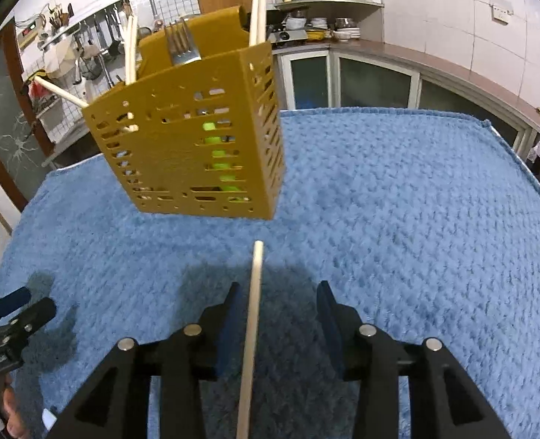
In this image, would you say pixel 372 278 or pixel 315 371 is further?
pixel 372 278

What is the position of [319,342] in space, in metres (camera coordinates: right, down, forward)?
(0.029, 0.072, 0.120)

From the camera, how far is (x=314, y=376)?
0.106 metres

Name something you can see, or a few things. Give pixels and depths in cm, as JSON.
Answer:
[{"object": "blue-covered desk", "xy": [407, 205], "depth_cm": 17.6}, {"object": "fork", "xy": [182, 43], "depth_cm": 14.6}]

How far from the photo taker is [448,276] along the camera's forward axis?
0.127 metres

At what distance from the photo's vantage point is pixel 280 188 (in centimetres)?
20.6

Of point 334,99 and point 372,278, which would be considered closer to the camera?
point 372,278

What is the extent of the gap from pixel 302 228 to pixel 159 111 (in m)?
0.135

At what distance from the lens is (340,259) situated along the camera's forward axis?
0.504 feet

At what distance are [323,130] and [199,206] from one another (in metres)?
0.183

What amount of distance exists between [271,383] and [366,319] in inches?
2.75

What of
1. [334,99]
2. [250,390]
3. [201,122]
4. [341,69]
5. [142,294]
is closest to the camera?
[250,390]

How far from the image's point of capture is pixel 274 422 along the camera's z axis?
0.090m

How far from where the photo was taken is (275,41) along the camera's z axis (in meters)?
0.891

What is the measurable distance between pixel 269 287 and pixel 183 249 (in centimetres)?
8.1

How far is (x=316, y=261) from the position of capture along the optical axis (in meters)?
0.156

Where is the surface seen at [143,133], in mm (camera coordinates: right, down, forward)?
(-93, -63, 142)

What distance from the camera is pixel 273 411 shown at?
0.095 metres
